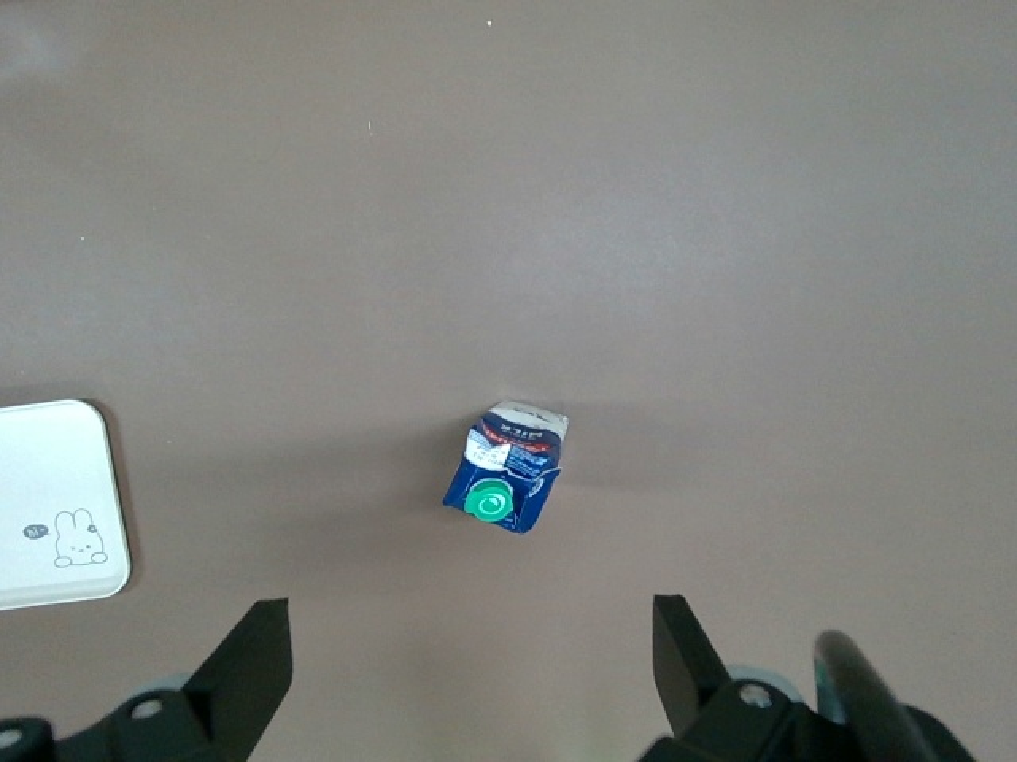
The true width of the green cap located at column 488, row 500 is 1.3 inches.
